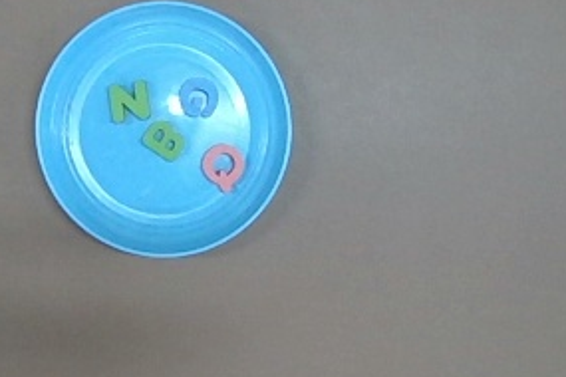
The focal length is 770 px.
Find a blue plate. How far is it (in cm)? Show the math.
Position in the image: (140, 211)
Opposite edges: (34, 128), (292, 128)
Size in the image = 292 - 34 = 258 px
Real size ≈ 20.1 cm
Distance = focal length * real size / size in the image = 770 * 20.1 / 258 = 60.0 cm
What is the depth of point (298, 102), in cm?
61.8
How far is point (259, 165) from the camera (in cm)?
60.8
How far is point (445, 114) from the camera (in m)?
0.618
